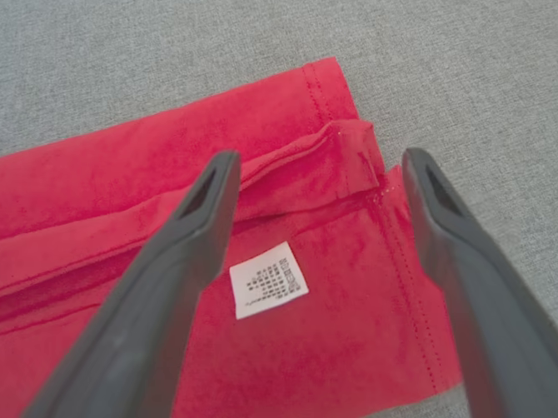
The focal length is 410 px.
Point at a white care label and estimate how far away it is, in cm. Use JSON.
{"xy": [269, 285], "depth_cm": 15.8}
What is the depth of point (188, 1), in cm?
24.4
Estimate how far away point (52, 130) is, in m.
0.203
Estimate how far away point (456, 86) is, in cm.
21.2
